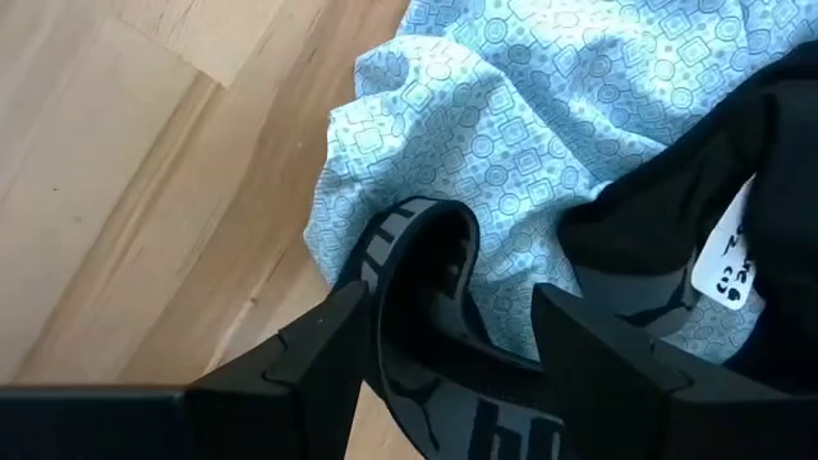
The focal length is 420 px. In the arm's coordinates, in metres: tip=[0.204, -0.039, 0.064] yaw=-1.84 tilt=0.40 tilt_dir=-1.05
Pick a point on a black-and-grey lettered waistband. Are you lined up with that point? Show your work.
Black-and-grey lettered waistband: pixel (422, 288)
Going straight down, the gripper lands at: (421, 287)
Gap right in the picture ~ 0.000 m
Gap up in the picture ~ -0.001 m
Picture right, in the arm's axes = (cos(yaw), sin(yaw)) = (cos(-1.84), sin(-1.84)) = (-0.266, -0.964)
Picture up, in the arm's axes = (-sin(yaw), cos(yaw)) = (0.964, -0.266)
Move = gap right * picture right + gap up * picture up = 0.000 * (-0.266, -0.964) + (-0.001) * (0.964, -0.266) = (-0.001, 0.000) m
New position = tip + move = (0.204, -0.039) + (-0.001, 0.000) = (0.203, -0.039) m
Length of the move = sqrt((-0.001)**2 + 0.000**2) = 0.001 m
Lined up (within 0.02 m)? 0.001 < 0.02, so yes
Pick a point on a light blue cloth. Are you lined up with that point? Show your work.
Light blue cloth: pixel (537, 141)
Going straight down, the gripper lands at: (421, 287)
Gap right in the picture ~ 0.036 m
Gap up in the picture ~ 0.046 m
Picture right, in the arm's axes = (cos(yaw), sin(yaw)) = (cos(-1.84), sin(-1.84)) = (-0.266, -0.964)
Picture up, in the arm's axes = (-sin(yaw), cos(yaw)) = (0.964, -0.266)
Move = gap right * picture right + gap up * picture up = 0.036 * (-0.266, -0.964) + 0.046 * (0.964, -0.266) = (0.035, -0.047) m
New position = tip + move = (0.204, -0.039) + (0.035, -0.047) = (0.239, -0.086) m
Length of the move = sqrt(0.035**2 + (-0.047)**2) = 0.059 m
Lined up (within 0.02 m)? 0.059 >= 0.02, so no
